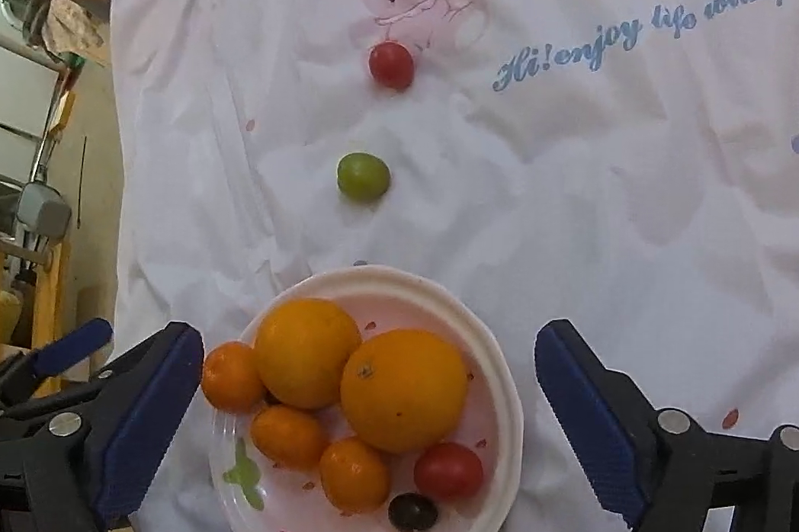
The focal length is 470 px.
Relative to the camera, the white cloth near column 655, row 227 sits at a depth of 7.9 inches.
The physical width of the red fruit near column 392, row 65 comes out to 1.3 inches.
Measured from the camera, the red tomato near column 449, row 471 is 7.5 inches away.
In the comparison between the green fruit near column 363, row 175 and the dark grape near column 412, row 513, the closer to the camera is the dark grape.
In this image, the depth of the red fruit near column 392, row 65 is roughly 12.0 inches.
